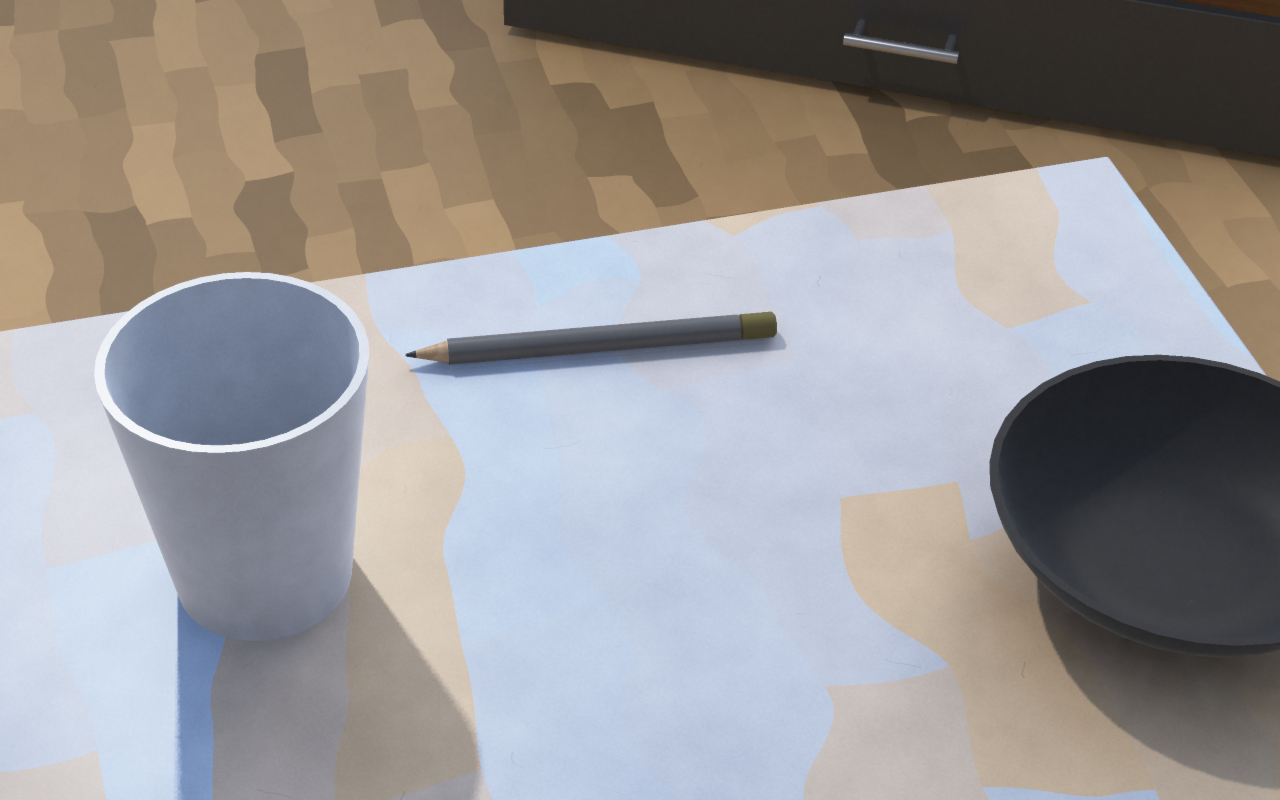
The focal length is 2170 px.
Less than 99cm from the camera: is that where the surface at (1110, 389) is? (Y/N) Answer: Y.
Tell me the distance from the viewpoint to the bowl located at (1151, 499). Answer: 76.4cm.
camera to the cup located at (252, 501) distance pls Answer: 65.8cm.
